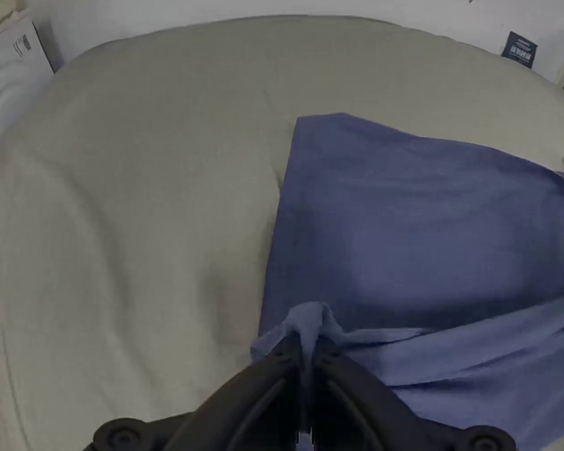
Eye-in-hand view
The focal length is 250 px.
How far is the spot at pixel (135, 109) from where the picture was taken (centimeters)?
Estimated at 31.8 cm.
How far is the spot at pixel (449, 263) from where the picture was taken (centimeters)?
Estimated at 17.3 cm.
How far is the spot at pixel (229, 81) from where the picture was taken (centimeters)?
Estimated at 33.7 cm.
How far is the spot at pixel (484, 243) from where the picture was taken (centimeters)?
Estimated at 17.8 cm.
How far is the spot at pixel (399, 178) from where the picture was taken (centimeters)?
Estimated at 21.6 cm.
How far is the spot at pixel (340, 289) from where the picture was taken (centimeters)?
Estimated at 17.1 cm.
